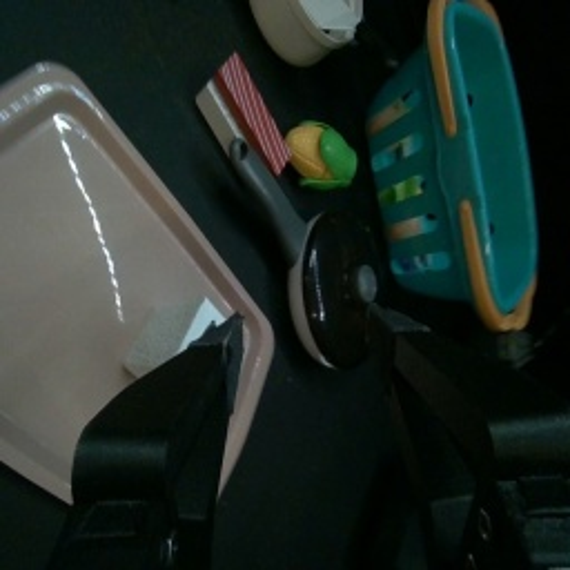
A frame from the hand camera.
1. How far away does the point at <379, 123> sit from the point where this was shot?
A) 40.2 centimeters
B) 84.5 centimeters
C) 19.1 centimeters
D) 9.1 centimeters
A
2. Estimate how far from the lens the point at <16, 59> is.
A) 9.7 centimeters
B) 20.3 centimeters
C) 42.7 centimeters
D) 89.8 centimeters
B
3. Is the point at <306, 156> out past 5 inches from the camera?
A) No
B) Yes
B
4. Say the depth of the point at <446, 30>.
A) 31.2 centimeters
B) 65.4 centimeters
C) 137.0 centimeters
A
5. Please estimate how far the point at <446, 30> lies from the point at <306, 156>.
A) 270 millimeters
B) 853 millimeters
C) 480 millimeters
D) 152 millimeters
D
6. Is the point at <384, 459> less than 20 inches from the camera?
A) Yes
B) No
A
